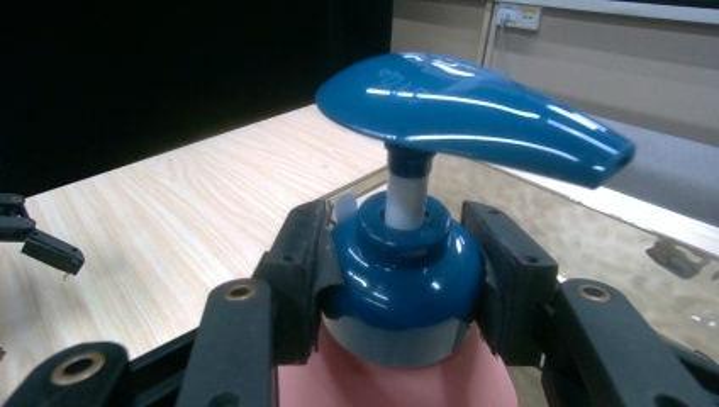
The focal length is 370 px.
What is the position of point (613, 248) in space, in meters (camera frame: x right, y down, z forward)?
(0.196, 0.035, 0.282)

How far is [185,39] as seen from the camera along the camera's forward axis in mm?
1018

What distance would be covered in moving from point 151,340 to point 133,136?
0.92 meters

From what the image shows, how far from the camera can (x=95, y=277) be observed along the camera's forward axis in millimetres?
324

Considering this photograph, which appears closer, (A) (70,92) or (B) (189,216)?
(B) (189,216)

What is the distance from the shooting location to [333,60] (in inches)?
60.15

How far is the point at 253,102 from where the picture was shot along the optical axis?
1.30 m

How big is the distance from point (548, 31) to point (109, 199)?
158.9 centimetres

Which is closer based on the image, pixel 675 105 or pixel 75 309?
pixel 75 309

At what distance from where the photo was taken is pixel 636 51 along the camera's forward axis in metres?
1.28

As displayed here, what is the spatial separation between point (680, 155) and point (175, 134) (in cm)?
217.0

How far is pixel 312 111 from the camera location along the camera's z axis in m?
0.63

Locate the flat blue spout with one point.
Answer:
(475, 114)

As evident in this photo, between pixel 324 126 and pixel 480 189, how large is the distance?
1.013 feet

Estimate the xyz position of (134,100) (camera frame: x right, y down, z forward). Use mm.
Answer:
(-596, -272, 973)

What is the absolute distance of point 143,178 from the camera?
1.494 feet

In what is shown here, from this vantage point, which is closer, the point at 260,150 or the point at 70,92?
the point at 260,150

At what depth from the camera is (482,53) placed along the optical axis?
162.1 cm
